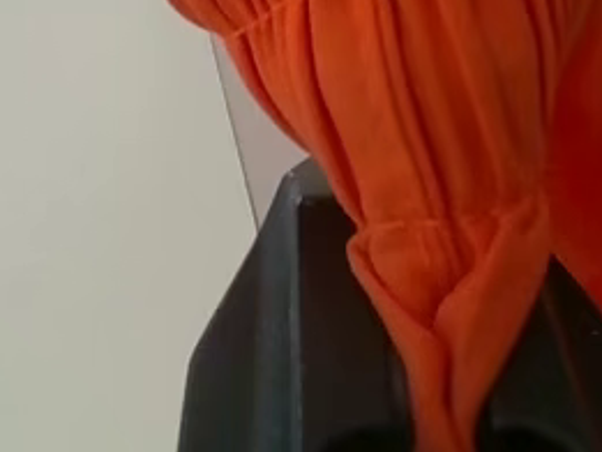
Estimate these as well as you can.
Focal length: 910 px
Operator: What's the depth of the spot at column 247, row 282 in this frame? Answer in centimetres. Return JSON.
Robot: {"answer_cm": 6.8}
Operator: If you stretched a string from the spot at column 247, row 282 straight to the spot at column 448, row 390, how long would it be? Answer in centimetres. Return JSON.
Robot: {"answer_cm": 1.7}
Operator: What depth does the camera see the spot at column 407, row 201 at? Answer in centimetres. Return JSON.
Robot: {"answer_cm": 6.2}
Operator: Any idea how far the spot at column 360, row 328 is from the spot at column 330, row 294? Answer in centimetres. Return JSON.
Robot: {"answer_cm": 0.3}
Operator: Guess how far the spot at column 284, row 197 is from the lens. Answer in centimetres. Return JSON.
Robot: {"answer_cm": 7.3}
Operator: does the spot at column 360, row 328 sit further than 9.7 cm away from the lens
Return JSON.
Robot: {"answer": false}
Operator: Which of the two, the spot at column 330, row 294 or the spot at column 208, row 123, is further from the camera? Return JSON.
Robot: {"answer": "spot at column 208, row 123"}
